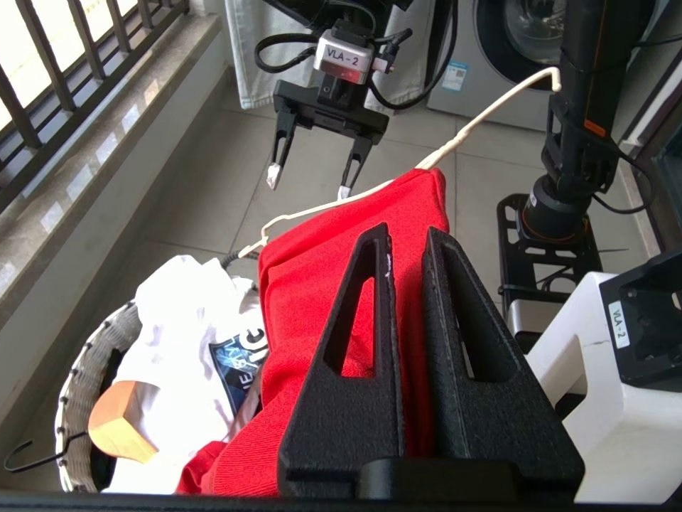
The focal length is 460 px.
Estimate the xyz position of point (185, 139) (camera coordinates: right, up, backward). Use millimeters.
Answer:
(-467, 351, -1420)

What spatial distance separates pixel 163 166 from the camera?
1.31 meters

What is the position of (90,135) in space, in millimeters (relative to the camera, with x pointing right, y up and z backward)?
(-563, 271, -1067)

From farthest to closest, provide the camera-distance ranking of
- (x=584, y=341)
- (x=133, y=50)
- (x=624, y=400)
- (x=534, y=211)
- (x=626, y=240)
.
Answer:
(x=626, y=240) > (x=133, y=50) > (x=534, y=211) > (x=584, y=341) > (x=624, y=400)

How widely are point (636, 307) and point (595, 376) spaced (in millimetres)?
65

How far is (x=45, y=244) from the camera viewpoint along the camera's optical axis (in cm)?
87.3

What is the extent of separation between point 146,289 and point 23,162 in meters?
0.42

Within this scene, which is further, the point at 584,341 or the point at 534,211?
the point at 534,211

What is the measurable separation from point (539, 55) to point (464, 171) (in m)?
0.43

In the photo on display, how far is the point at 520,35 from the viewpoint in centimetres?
146.2

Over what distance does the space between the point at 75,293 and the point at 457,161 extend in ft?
3.83

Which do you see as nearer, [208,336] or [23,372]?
[208,336]

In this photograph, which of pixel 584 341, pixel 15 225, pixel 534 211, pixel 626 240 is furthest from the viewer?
pixel 626 240

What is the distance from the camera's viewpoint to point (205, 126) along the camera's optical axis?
155.8 cm

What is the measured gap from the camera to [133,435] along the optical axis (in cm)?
61.1

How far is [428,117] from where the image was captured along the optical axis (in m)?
1.68

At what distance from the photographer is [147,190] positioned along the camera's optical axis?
124.6 centimetres

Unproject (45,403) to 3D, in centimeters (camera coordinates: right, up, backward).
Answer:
(-60.4, -30.1, -96.4)

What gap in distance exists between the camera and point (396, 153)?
1.55 metres

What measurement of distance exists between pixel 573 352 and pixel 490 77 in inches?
51.67

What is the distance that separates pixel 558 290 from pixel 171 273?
595mm

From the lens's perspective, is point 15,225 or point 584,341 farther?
point 15,225

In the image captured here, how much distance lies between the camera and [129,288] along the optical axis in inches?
45.70
